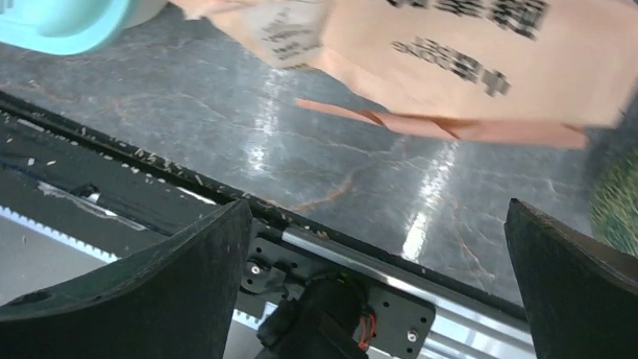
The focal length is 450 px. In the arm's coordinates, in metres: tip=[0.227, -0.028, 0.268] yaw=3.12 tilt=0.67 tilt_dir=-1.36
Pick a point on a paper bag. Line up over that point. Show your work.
Paper bag: pixel (481, 32)
Spot straight below the gripper: (431, 109)
Gap right in the image ≈ 0.036 m
Gap up in the image ≈ 0.060 m
Image right, in the arm's axes = (cos(yaw), sin(yaw)) = (cos(3.12), sin(3.12)) = (-1.000, 0.022)
Image up, in the arm's axes = (-sin(yaw), cos(yaw)) = (-0.022, -1.000)
Move = gap right × image right + gap up × image up = 0.036 × (-1.000, 0.022) + 0.060 × (-0.022, -1.000) = (-0.037, -0.059) m
Target = tip + move = (0.227, -0.028) + (-0.037, -0.059) = (0.190, -0.087) m
Distance to move = √((-0.037)² + (-0.059)²) = 0.070 m
Lined up before moving (within 0.02 m)? 0.070 ≥ 0.02, so no
